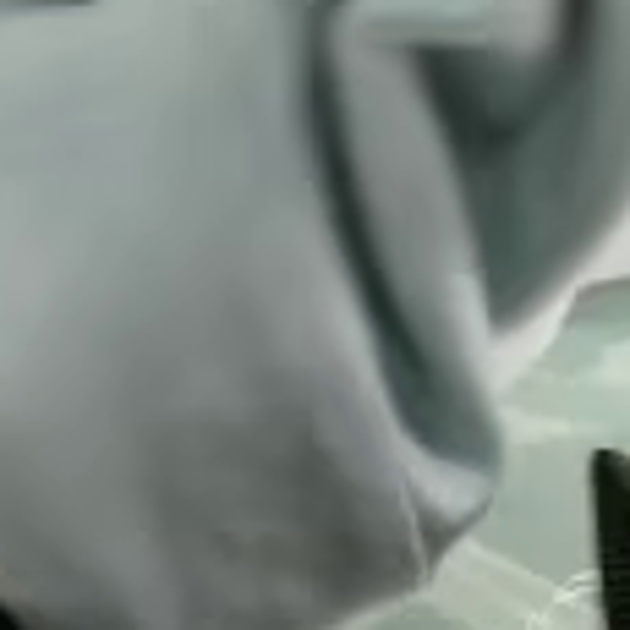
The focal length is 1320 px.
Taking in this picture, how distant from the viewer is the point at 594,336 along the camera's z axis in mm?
288

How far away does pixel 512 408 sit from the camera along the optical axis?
27.3 cm

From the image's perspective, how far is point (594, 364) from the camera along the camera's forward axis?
0.957ft

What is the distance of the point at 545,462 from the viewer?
28.7cm

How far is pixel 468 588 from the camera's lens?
0.28m
